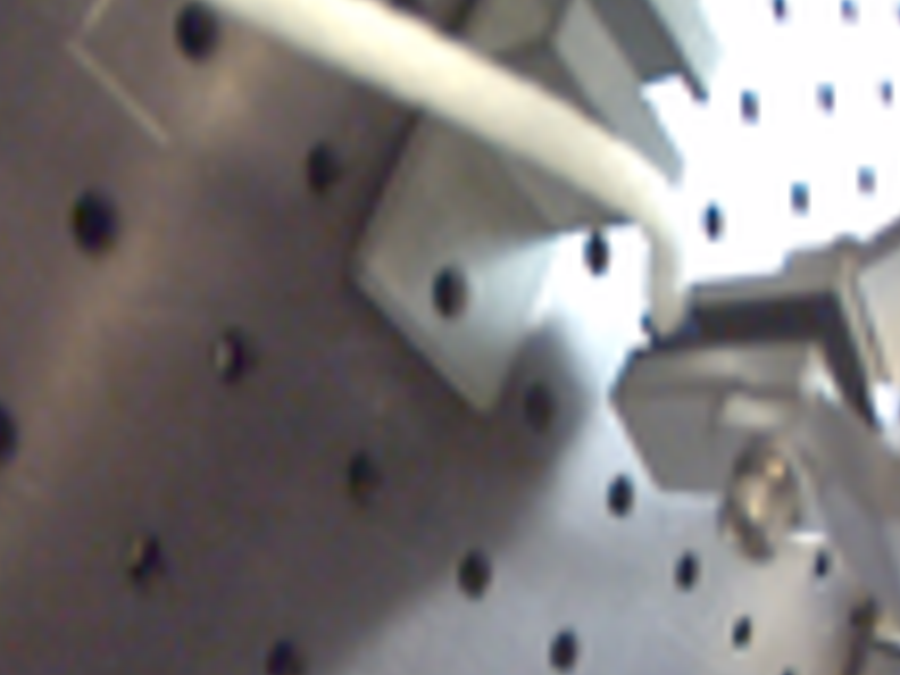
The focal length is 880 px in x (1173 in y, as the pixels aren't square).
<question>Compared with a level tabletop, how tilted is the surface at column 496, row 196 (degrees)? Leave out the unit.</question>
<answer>1</answer>
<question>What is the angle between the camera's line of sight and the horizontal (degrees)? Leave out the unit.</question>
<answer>55</answer>
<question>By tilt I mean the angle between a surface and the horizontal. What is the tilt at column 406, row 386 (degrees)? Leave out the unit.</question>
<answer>0</answer>
